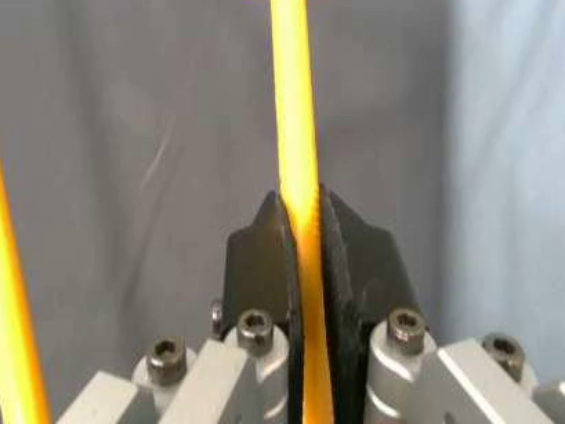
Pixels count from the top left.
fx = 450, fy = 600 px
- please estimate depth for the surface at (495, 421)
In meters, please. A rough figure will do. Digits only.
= 0.06
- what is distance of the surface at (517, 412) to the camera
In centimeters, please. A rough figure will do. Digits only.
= 7
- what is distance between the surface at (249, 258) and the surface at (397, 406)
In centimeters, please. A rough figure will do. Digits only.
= 4
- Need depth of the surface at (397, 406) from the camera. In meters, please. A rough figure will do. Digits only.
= 0.09
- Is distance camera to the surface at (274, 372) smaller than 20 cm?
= Yes.
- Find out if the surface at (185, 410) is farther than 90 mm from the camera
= No.
